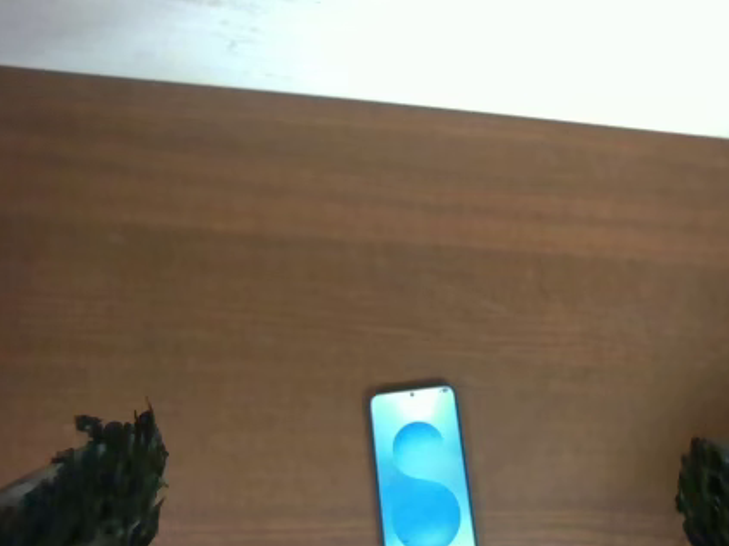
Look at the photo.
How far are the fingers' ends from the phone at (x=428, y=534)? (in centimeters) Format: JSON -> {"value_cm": 39.7}
